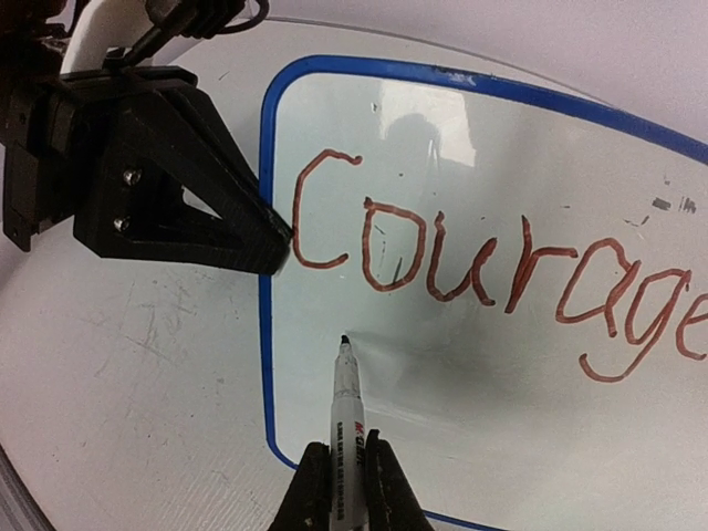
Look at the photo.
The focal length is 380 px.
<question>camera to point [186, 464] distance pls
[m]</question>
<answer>0.228 m</answer>
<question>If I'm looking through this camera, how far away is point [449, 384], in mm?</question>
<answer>138 mm</answer>
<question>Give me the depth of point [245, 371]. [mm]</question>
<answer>263 mm</answer>
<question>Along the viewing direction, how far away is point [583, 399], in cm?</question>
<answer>11.9 cm</answer>
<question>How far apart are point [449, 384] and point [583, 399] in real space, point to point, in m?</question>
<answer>0.054 m</answer>
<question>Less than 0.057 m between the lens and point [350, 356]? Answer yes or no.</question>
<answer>No</answer>
